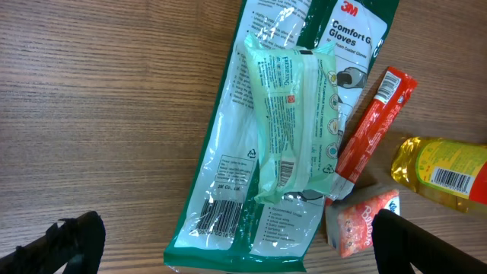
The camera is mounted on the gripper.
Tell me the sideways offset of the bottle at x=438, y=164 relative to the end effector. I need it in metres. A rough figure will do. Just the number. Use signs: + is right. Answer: 0.19
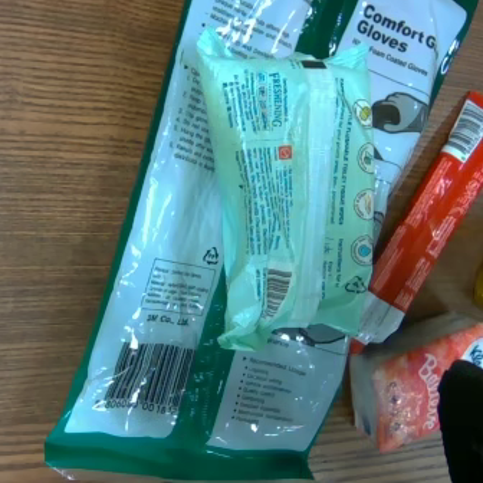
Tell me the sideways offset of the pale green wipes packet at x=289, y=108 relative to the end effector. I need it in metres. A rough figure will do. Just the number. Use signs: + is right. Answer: 0.04
